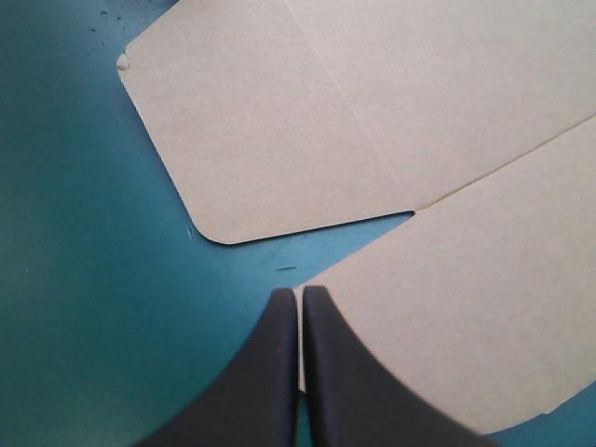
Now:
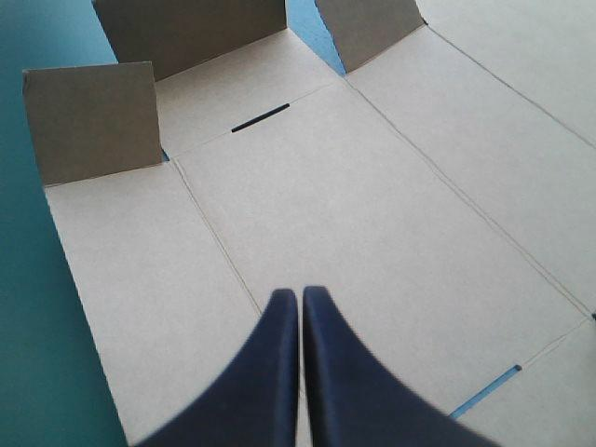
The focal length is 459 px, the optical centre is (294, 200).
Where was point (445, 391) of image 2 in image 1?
[434, 241]
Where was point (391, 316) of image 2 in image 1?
[372, 154]
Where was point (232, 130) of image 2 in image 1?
out of view
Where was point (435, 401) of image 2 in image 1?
[421, 252]
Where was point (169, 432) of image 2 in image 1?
on the gripper
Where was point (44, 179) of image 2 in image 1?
out of view
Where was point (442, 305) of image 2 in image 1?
[438, 141]
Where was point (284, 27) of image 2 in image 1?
out of view
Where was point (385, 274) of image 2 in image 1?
[367, 103]
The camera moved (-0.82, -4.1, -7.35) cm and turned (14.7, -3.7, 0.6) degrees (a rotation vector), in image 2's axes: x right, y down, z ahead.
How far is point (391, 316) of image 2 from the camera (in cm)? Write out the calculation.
Match in image 1: (372, 154)
Lens distortion: small
With the camera's turn undone = (372, 154) rotated by (-14.7, 3.7, -0.6) degrees = (404, 272)
Disparity in y = 272 - 316 = -44 px
Pixels from centre = 272 - 200 = 72 px
Depth = (focal length * move down - pixels from centre * move ahead) / disparity = (459 * (-4.1) - 72 * (-7.35)) / (-44) = (-1881.9 - (-529.2)) / (-44) = -1352.7 / (-44) = 30.7 cm
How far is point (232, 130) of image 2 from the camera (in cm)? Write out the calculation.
Match in image 1: out of view, so can't triangulate
Estimated depth ≈ 42.3 cm
